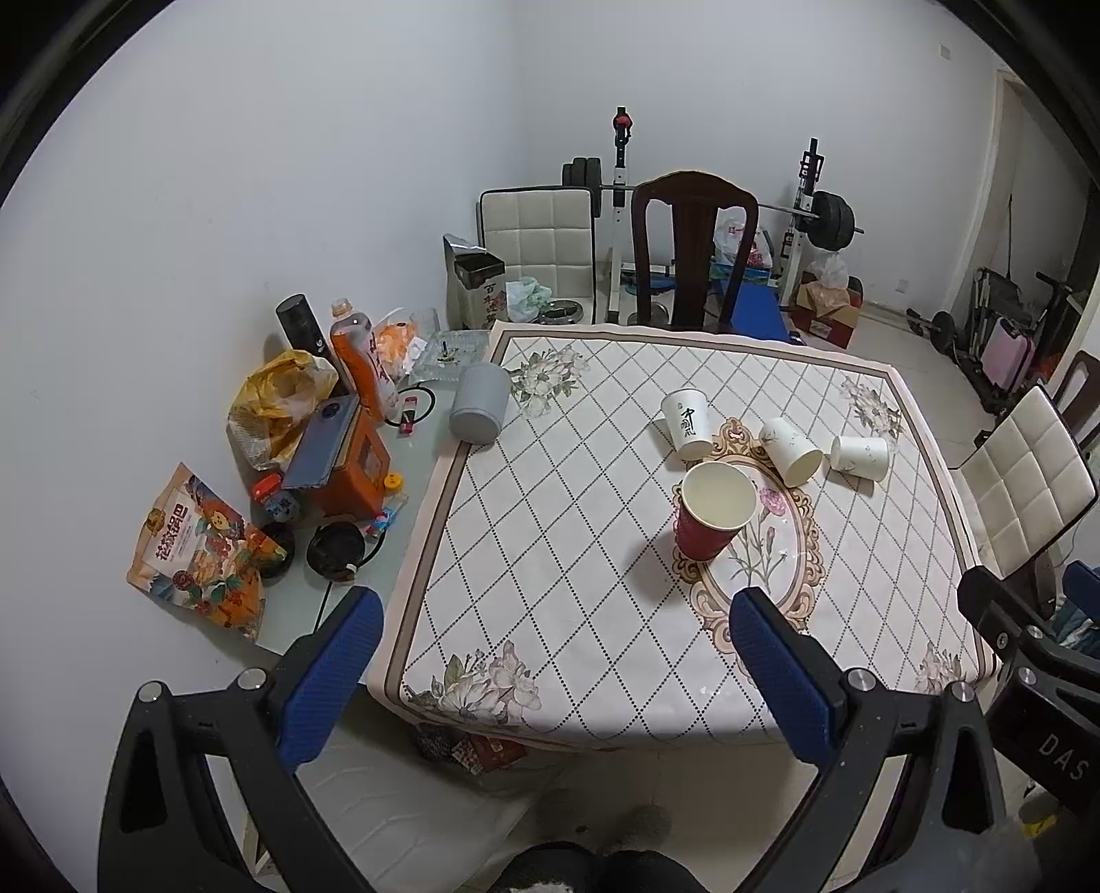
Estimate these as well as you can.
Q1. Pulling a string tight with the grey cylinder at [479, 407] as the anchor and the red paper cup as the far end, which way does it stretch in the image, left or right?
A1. Right

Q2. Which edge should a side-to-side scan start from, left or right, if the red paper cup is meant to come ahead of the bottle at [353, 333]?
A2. Right

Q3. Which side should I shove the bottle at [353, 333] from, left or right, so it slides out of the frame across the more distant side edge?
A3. Left

